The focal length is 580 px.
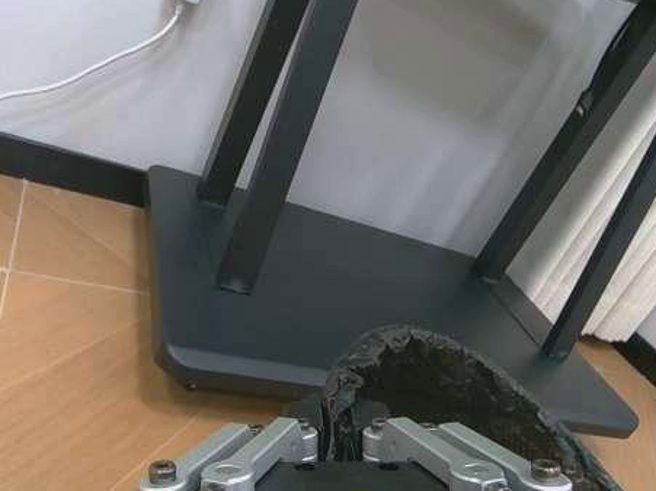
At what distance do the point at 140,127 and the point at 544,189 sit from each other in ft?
2.11

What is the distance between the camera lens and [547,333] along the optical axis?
37.16 inches

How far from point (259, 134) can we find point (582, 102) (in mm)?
483

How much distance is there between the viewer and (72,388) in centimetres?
53.1

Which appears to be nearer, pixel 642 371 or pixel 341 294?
pixel 341 294

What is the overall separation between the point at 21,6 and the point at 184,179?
292 millimetres

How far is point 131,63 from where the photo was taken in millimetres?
786

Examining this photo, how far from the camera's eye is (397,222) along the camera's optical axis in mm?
1088

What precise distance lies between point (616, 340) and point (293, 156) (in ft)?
3.16

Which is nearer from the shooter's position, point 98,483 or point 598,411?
point 98,483

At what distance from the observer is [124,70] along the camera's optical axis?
78.9cm

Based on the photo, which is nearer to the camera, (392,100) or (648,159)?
(648,159)

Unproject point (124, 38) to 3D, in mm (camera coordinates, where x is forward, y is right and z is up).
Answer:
(767, -271, 275)

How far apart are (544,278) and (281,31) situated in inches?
25.55

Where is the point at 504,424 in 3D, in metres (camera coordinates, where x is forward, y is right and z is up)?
(0.293, 0.090, -0.092)

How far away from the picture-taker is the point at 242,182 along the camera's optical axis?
924 millimetres

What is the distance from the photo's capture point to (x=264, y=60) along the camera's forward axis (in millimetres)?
720

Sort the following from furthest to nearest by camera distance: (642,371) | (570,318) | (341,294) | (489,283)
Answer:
(642,371) → (489,283) → (570,318) → (341,294)

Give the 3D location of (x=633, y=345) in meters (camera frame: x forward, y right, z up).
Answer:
(1.268, 0.669, -0.220)

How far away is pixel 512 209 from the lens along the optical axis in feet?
3.29

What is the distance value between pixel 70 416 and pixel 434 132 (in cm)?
73.9

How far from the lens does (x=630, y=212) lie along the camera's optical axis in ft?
2.65

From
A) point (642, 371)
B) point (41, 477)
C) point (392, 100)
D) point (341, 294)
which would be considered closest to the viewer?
point (41, 477)
